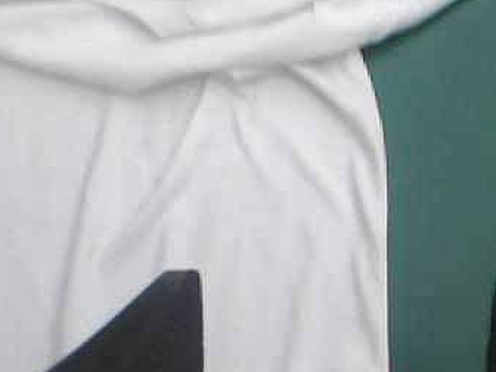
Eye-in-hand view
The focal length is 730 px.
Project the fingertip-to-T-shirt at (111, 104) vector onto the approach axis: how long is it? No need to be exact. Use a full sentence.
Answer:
The forward distance from the fingertips along the gripper's pointing direction to the T-shirt at (111, 104) is 33cm.
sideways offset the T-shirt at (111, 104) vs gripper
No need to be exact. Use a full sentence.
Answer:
The TCP must translate sideways to align with the T-shirt at (111, 104), by 14cm left.
